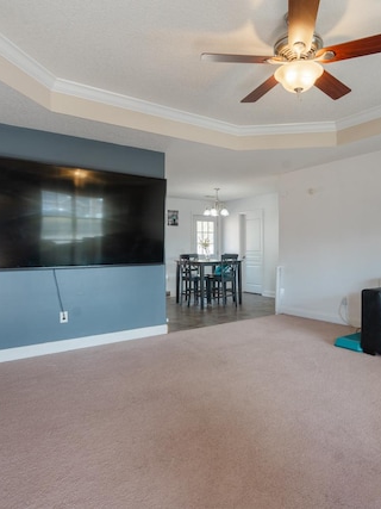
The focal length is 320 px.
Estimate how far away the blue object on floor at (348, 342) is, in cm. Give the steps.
Edge pixels: (334, 342), (360, 342)
True size ~ 30.2 cm
Apparent size = 360 - 334 = 26 px
Distance from the camera = focal length * true size / apparent size = 320 * 30.2 / 26 = 371.7 cm
